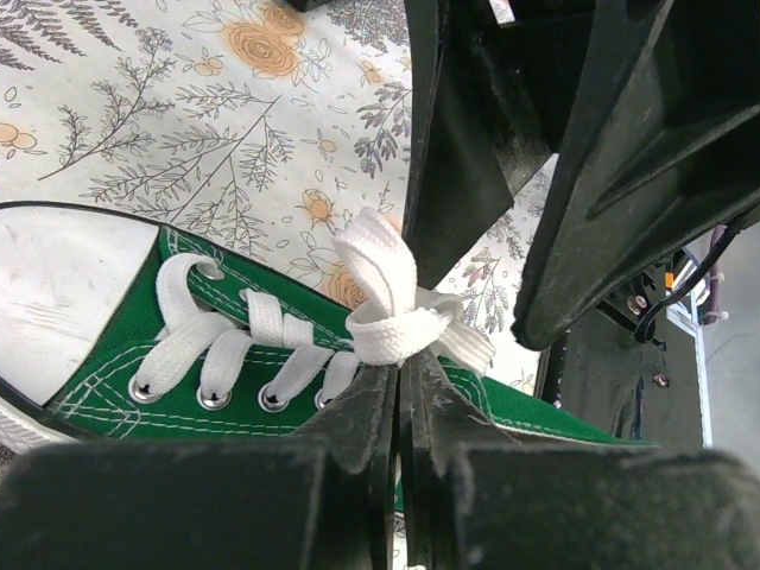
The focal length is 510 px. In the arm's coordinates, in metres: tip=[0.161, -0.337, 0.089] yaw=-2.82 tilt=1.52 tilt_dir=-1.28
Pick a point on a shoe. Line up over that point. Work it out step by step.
Shoe: pixel (101, 329)
Where the gripper would land: (406, 354)
Offset right in the image ≈ -0.080 m
Offset up in the image ≈ 0.003 m
Image right, in the arm's axes = (cos(yaw), sin(yaw)) = (cos(-2.82), sin(-2.82)) = (-0.949, -0.316)
Image up, in the arm's axes = (-sin(yaw), cos(yaw)) = (0.316, -0.949)
Move = offset right × image right + offset up × image up = -0.080 × (-0.949, -0.316) + 0.003 × (0.316, -0.949) = (0.077, 0.022) m
Goal = tip + move = (0.161, -0.337) + (0.077, 0.022) = (0.238, -0.315) m
Distance to move = √(0.077² + 0.022²) = 0.080 m
Lined up before moving (within 0.02 m)? 0.080 ≥ 0.02, so no
